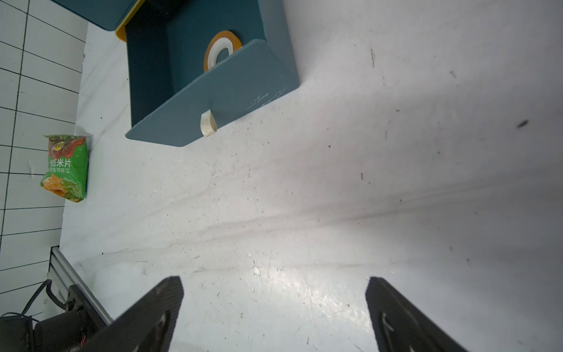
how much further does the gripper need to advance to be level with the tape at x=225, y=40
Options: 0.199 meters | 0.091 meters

0.199 meters

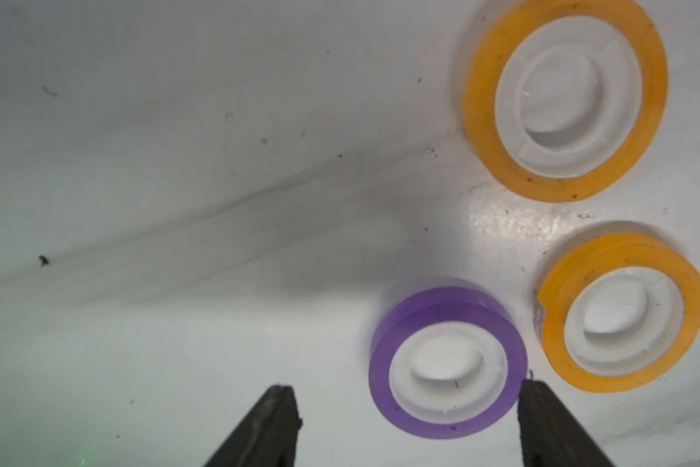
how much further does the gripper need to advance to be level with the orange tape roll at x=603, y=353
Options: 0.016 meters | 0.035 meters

0.035 meters

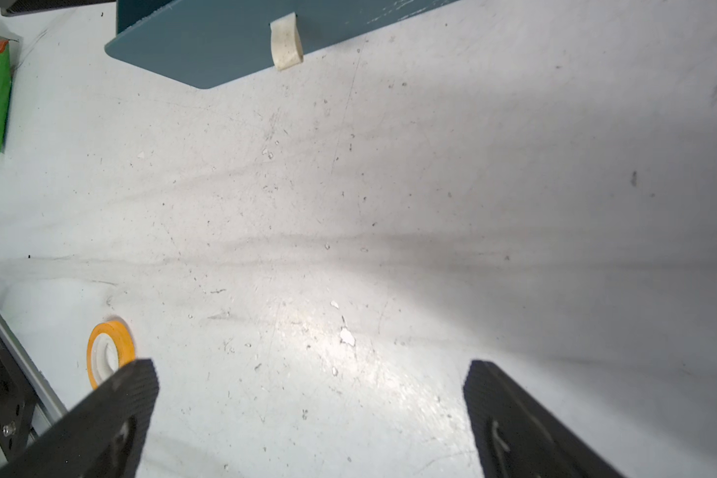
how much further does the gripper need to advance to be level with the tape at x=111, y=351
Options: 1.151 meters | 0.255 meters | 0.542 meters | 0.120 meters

0.120 meters

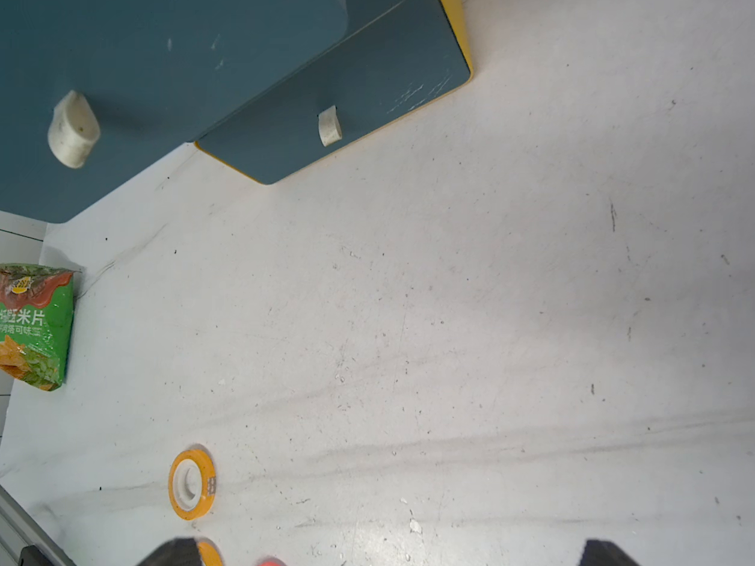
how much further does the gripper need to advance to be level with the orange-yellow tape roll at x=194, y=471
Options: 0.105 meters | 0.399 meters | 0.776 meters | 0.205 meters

0.205 meters

